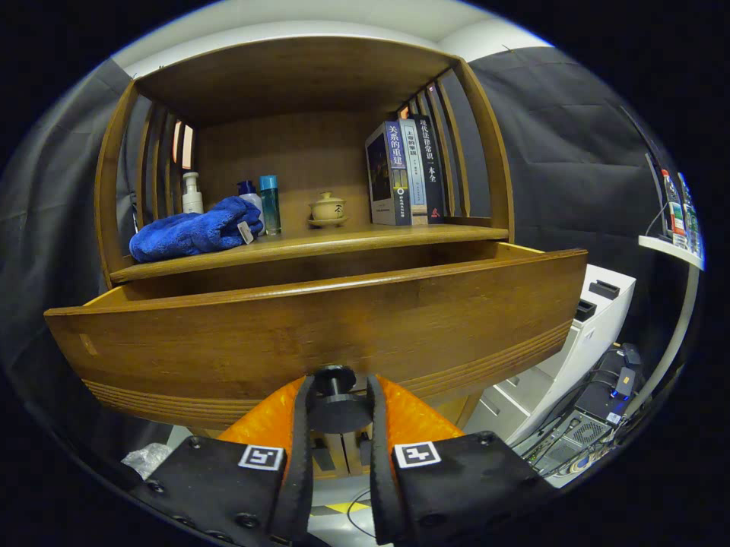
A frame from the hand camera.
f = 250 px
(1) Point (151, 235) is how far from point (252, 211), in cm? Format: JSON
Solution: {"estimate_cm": 18.6}
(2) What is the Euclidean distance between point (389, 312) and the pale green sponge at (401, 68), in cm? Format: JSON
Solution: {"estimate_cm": null}
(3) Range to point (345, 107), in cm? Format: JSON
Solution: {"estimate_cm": 53.4}
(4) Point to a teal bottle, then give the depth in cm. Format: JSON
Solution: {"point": [271, 202], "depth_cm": 50.3}
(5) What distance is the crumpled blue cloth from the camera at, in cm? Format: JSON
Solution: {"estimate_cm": 25.4}
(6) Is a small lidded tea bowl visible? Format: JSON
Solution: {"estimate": true}
